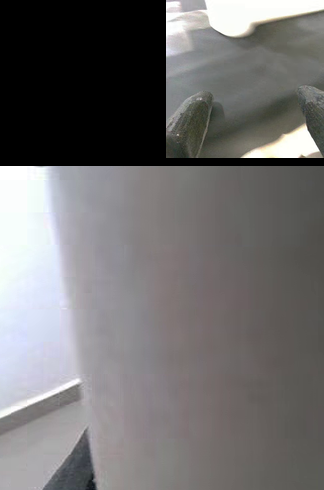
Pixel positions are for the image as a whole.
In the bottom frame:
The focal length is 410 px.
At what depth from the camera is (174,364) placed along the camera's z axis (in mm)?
46

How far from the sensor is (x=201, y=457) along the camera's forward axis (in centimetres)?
4.9

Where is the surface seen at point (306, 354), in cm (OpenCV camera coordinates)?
(1.5, 0.3, 4.2)

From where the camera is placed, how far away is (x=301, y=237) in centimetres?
3.8

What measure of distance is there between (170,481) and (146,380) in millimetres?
15

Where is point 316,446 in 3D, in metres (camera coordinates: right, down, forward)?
(0.018, 0.014, 0.045)

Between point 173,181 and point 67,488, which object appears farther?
point 67,488

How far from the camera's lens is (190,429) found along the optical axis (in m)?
0.05

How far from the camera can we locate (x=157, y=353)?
1.83 inches

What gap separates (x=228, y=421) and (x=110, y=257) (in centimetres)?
2.3

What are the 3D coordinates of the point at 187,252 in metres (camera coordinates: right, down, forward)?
(0.003, -0.007, 0.041)

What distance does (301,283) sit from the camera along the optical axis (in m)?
0.04

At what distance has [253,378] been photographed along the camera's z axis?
43 millimetres

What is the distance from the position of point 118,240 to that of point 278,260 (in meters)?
0.02

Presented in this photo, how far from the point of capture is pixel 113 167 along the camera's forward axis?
1.60 inches

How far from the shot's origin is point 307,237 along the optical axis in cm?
3.8

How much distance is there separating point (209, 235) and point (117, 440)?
0.03m

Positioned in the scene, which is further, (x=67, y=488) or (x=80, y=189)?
(x=67, y=488)
